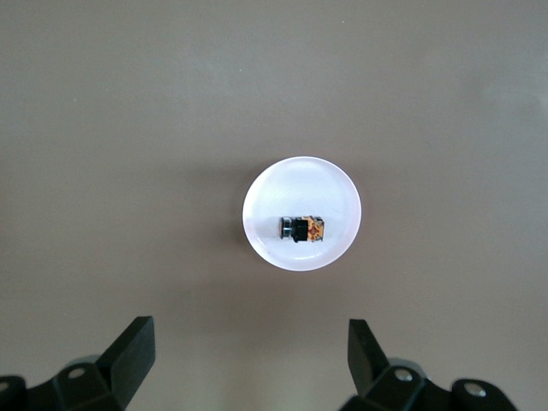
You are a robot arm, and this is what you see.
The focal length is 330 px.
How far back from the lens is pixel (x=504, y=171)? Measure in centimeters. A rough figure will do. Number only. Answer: 53
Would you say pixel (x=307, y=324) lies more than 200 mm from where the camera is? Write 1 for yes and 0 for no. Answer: 1
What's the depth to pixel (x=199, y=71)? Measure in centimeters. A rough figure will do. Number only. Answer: 47
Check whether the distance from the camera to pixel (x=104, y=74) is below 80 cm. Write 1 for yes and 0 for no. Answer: 1
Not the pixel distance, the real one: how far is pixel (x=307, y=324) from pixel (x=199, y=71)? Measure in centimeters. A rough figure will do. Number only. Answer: 45
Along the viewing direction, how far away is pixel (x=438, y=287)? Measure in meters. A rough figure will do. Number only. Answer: 0.58
